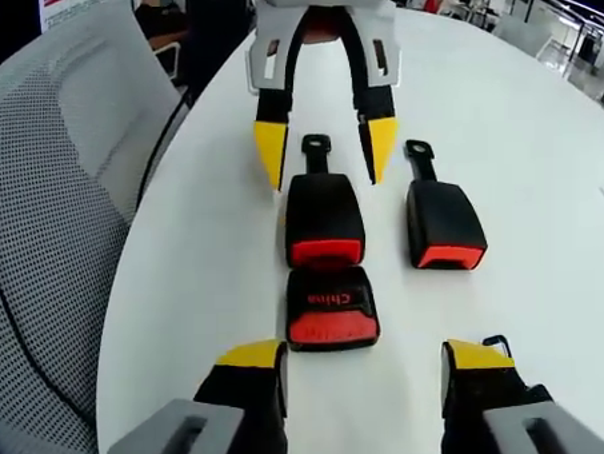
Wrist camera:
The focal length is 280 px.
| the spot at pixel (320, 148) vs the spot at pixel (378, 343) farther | the spot at pixel (320, 148) |
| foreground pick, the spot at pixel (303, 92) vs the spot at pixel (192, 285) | the spot at pixel (192, 285) |
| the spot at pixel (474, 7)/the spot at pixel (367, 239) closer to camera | the spot at pixel (367, 239) |
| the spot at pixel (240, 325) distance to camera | 0.17m |
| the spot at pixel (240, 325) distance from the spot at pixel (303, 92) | 0.33m |
